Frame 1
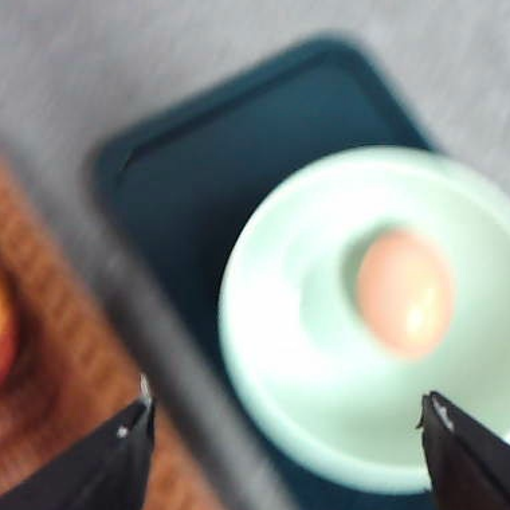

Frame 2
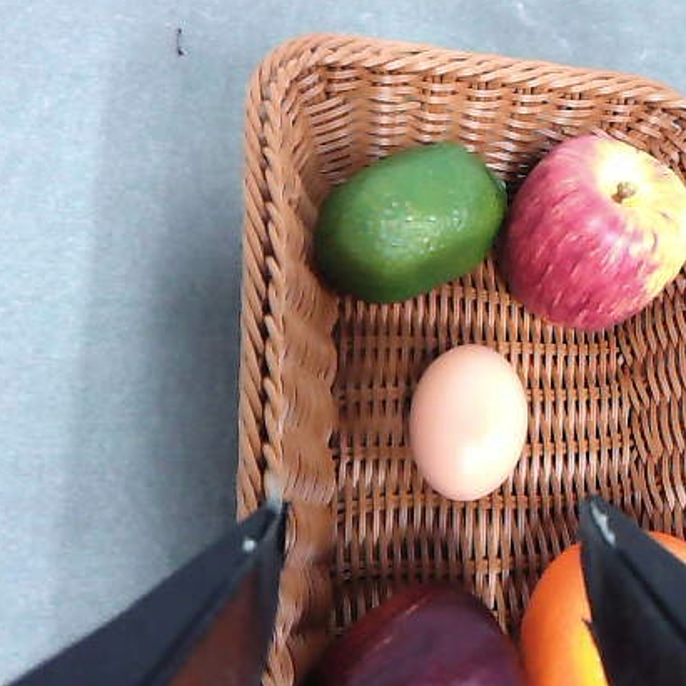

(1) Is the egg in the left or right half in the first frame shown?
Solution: right
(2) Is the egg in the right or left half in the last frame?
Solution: right
